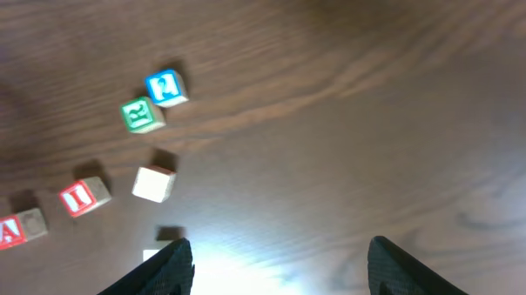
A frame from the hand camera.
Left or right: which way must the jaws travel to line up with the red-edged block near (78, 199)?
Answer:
Left
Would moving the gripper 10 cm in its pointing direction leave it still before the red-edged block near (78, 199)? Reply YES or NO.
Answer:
YES
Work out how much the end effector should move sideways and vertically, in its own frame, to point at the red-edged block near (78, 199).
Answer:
Left by 20.7 cm, down by 9.2 cm
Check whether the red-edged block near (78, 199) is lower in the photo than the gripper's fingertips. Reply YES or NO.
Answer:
NO
